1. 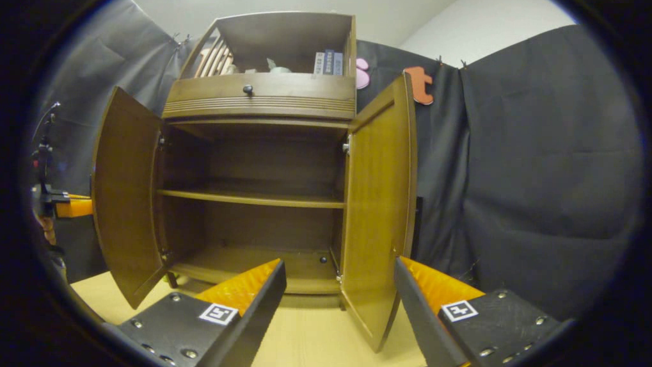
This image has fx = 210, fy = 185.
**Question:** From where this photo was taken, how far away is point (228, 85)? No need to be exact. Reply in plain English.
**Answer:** It's about 44 cm away.

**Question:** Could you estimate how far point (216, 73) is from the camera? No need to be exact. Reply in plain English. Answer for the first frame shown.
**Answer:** 67 cm from the camera.

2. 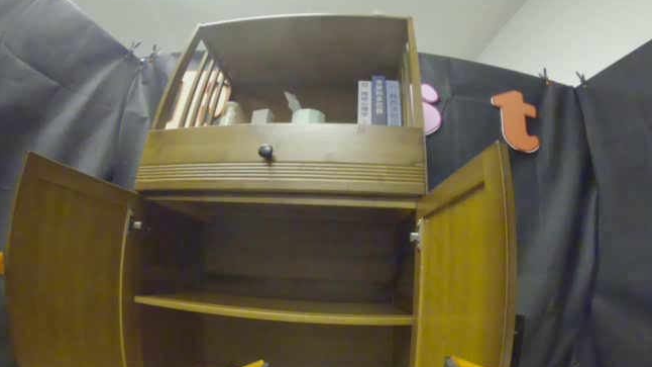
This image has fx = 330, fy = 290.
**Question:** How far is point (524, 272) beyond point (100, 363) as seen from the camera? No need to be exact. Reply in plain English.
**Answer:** 44 cm, approximately.

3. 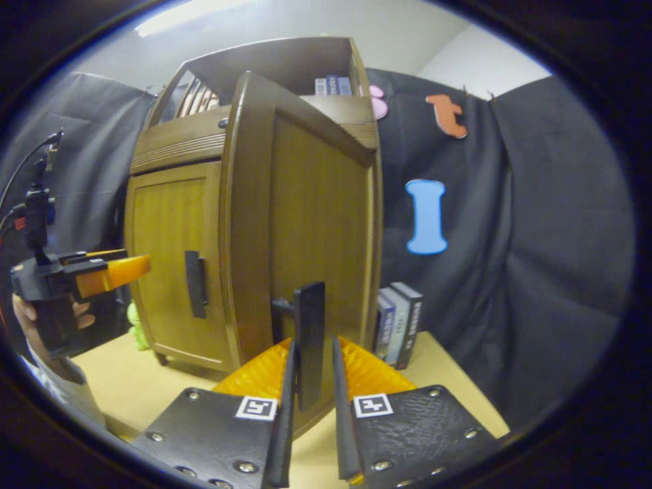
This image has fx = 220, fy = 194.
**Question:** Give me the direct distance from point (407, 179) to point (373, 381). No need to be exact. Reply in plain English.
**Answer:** Just about 75 cm.

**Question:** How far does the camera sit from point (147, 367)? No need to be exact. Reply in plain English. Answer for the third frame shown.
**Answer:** It's roughly 36 cm from the lens.

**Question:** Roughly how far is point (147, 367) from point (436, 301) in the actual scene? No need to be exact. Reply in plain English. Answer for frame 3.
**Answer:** Around 102 cm, point to point.

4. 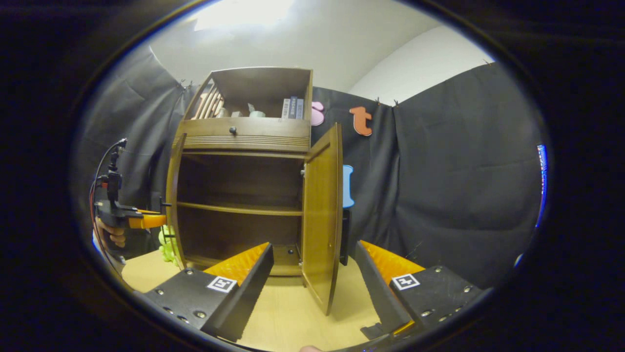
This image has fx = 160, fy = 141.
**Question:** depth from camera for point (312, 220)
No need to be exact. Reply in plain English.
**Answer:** Approximately 41 cm.

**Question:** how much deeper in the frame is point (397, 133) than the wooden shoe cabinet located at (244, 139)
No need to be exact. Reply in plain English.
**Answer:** Looks like 64 cm.

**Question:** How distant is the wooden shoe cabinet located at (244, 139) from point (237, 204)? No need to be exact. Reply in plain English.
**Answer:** I get 31 cm.

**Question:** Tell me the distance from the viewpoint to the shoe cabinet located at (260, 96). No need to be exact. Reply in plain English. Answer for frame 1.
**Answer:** Depth: 45 cm.

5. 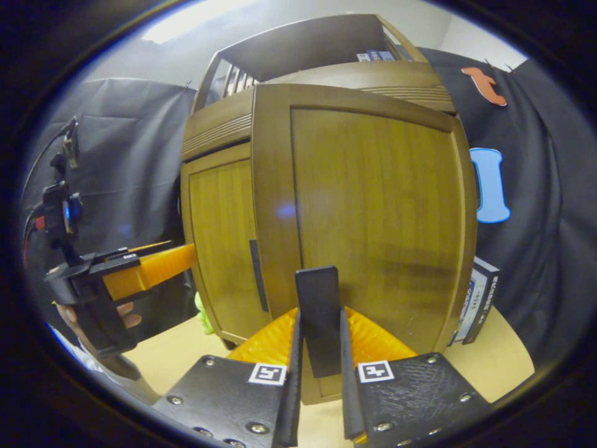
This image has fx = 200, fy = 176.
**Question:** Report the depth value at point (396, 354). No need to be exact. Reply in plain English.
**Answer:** It's about 6 cm away.

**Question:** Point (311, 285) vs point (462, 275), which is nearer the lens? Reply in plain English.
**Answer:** Should be point (311, 285).

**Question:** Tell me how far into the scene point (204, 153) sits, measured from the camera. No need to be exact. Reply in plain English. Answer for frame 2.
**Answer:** Somewhere near 57 cm.

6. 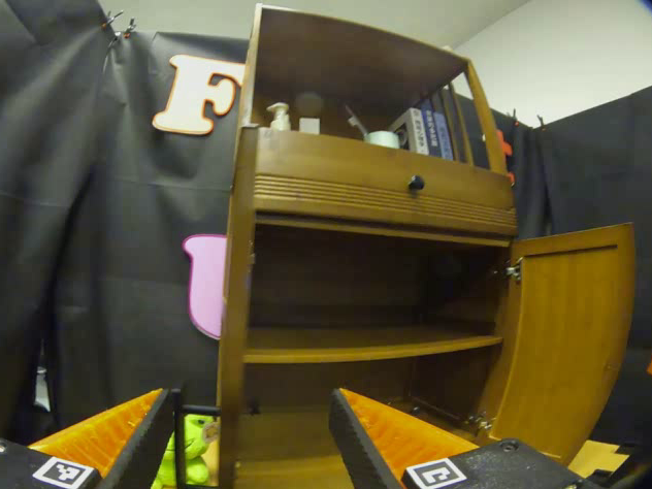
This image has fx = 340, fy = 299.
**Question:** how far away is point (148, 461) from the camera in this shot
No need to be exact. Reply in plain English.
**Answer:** Looks like 9 cm.

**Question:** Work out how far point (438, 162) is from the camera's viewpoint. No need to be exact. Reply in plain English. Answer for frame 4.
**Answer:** It's 75 cm away.

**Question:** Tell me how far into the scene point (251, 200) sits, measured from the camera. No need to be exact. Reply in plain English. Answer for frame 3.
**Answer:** Approximately 15 cm.

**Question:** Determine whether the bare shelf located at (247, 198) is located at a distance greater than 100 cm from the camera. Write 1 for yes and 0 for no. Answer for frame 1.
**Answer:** 0

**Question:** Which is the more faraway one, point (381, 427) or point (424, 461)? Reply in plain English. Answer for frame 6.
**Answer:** The more distant is point (381, 427).

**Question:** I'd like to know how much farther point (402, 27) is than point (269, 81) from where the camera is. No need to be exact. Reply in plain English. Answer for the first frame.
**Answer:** Roughly 112 cm.

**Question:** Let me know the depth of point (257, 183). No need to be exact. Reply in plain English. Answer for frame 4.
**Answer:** Estimated at 78 cm.

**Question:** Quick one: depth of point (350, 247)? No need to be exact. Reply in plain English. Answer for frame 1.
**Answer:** Its depth is about 45 cm.

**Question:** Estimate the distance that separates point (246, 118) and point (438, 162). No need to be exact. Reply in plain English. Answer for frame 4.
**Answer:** About 107 cm, straight-line.

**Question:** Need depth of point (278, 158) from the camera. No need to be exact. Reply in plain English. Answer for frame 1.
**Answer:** About 77 cm from the camera.

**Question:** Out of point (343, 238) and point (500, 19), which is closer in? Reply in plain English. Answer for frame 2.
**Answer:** Should be point (343, 238).

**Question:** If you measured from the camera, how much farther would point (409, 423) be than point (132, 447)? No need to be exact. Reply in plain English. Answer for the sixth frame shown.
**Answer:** Point (409, 423) is farther by 3 cm.

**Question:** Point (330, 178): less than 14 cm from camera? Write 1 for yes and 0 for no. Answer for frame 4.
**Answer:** 0

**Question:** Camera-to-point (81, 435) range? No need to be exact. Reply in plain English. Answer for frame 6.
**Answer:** 7 cm from the camera.

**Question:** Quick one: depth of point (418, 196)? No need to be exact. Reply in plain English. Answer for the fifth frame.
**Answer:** Depth: 15 cm.

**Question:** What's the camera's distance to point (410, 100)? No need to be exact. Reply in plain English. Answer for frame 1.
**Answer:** Roughly 22 cm from the viewpoint.

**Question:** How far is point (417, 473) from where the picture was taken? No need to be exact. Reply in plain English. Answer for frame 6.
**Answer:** About 7 cm from the camera.

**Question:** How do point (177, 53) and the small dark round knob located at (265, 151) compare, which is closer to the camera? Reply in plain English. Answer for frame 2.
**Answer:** Should be the small dark round knob located at (265, 151).

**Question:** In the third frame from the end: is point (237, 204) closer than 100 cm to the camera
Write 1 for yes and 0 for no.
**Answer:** 1

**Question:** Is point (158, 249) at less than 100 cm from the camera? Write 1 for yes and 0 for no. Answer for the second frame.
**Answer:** 1

